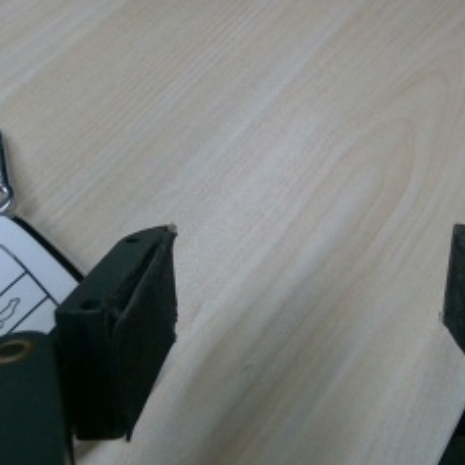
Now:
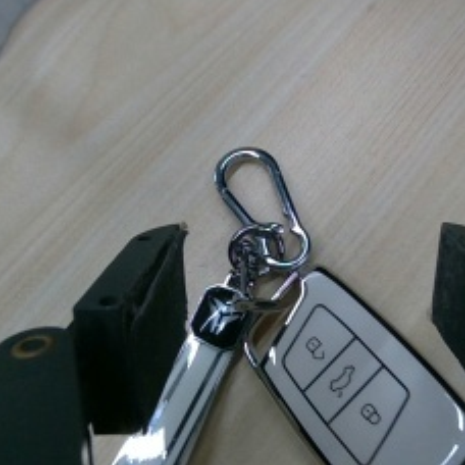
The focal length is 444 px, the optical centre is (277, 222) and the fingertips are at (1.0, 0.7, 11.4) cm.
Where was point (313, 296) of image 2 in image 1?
out of view
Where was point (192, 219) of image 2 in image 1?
out of view
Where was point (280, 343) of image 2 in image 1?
out of view
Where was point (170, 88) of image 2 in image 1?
out of view
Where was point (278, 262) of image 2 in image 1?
out of view
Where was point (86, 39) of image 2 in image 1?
out of view
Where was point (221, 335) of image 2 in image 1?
out of view
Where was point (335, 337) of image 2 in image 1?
[6, 273]
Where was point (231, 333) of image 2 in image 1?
out of view
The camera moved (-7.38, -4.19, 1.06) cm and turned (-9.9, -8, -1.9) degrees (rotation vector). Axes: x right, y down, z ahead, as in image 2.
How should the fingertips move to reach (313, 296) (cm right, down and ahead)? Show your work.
In image 1: out of view, so can't triangulate
Depth by eye ~ 12.6 cm
Right of the camera = (x - centre x) * depth / focal length = (313 - 277) * 12.6 / 444 = 1.0 cm
Down from the camera = (y - centre y) * depth / focal length = (296 - 222) * 12.6 / 444 = 2.1 cm
Offset = (right, down, depth) - fingertips = (1.0, 2.1, 12.6) - (1.0, 0.7, 11.4) = (0.0, 1.4, 1.2) cm
Between the fingers? maybe
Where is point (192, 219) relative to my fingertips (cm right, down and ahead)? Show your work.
In image 1: out of view, so can't triangulate
Depth by eye ~ 15.1 cm
Right of the camera = (x - centre x) * depth / focal length = (192 - 277) * 15.1 / 444 = -2.9 cm
Down from the camera = (y - centre y) * depth / focal length = (219 - 222) * 15.1 / 444 = -0.1 cm
Offset = (right, down, depth) - fingertips = (-2.9, -0.1, 15.1) - (1.0, 0.7, 11.4) = (-3.9, -0.8, 3.7) cm
Between the fingers? no
